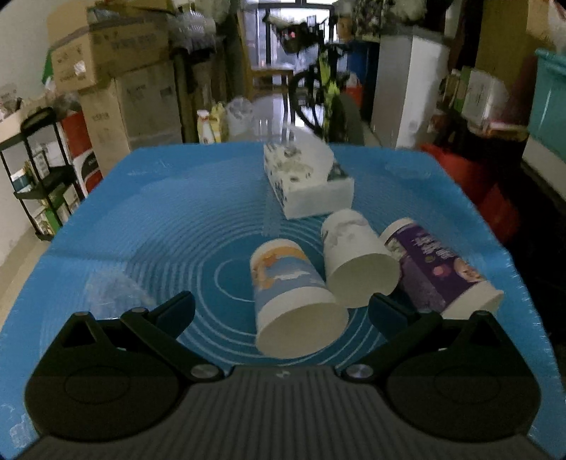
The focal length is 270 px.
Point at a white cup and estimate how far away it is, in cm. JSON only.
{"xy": [299, 318], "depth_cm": 16.8}
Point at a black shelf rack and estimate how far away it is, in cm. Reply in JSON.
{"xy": [59, 174], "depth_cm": 79.0}
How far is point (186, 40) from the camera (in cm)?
93.3
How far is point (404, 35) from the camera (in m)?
1.03
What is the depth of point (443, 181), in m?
0.42
